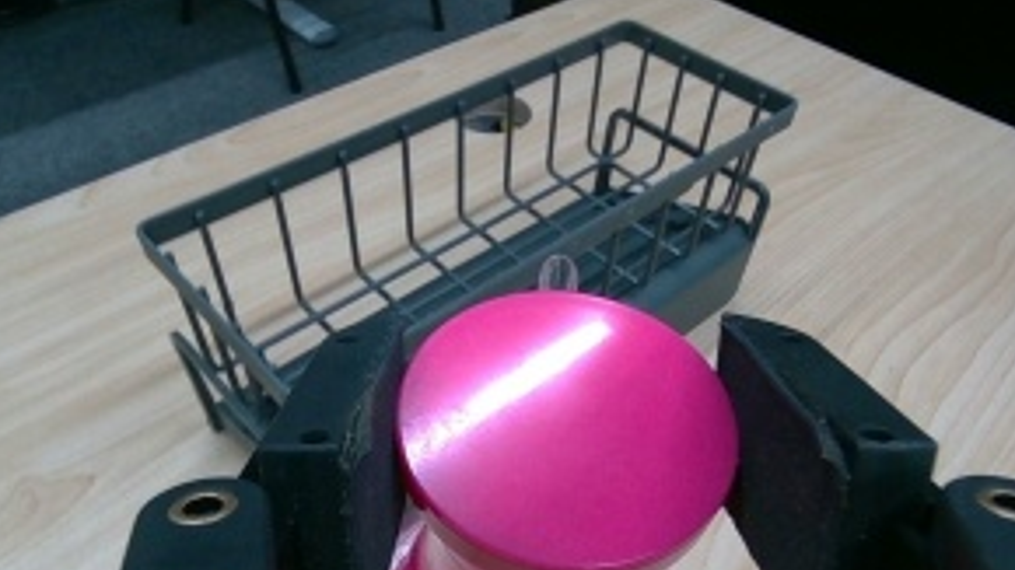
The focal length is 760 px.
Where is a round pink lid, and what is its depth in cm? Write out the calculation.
Location: (568, 421)
Edge pixels: (400, 438), (736, 438)
Apparent size = 736 − 400 = 336 px
True size ≈ 3.9 cm
Distance from the camera = focal length × true size / apparent size = 760 × 3.9 / 336 = 8.8 cm
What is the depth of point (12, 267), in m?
0.368
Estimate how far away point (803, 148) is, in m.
0.460
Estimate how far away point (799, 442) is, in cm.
8.2
